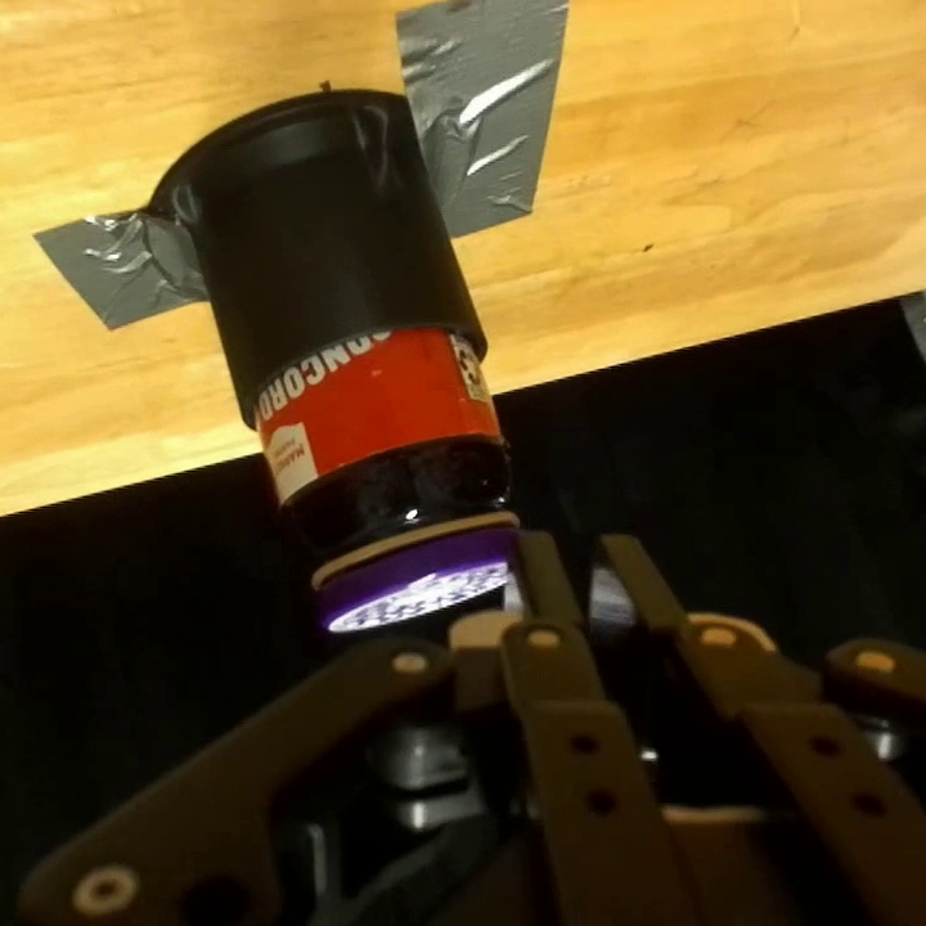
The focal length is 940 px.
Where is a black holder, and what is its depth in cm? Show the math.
Position in the image: (299, 190)
Opposite edges: (262, 108), (339, 342)
Span in pixels = sqrt((339 - 262)**2 + (342 - 108)**2) = 246 px
Physical span ~ 6.9 cm
Depth = focal length * physical span / span in pixels = 940 * 6.9 / 246 = 26.4 cm
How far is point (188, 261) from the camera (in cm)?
31.8
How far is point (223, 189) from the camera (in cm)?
26.5
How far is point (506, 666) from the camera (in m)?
0.121
